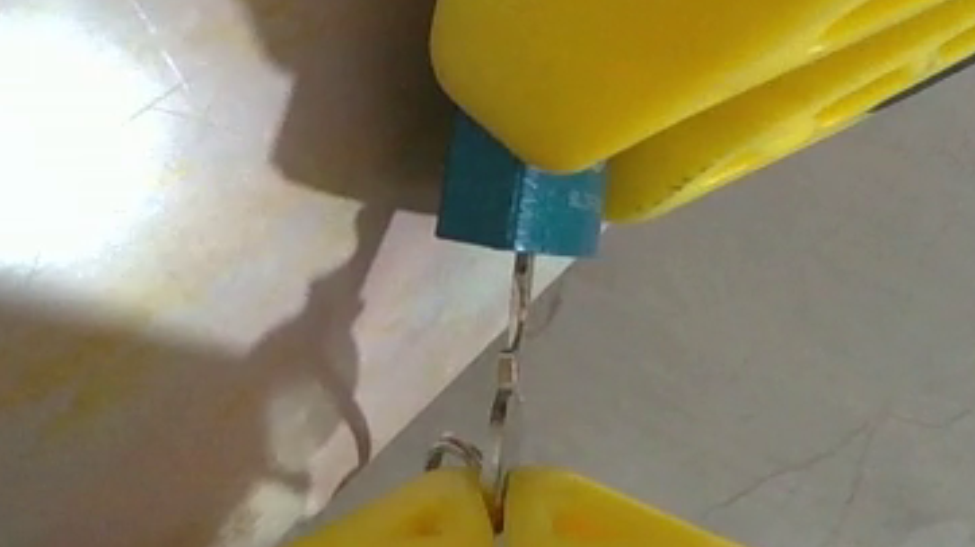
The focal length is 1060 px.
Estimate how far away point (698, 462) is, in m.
0.241
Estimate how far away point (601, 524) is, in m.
0.080
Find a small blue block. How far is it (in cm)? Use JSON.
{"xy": [505, 206], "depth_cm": 8.7}
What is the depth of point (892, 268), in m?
0.295
